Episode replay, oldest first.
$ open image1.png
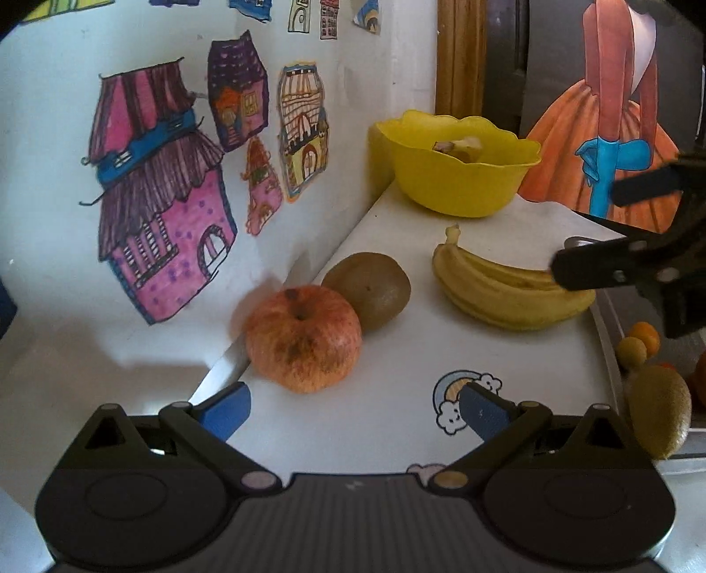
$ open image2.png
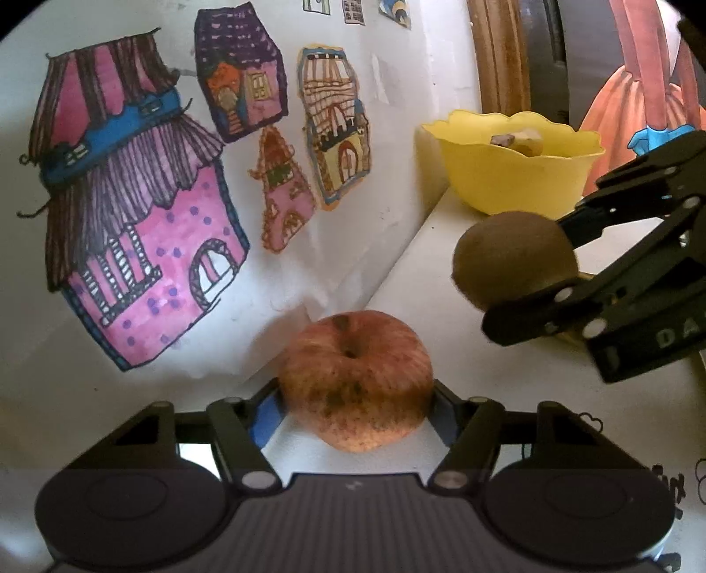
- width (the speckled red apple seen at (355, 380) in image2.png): 6.2cm
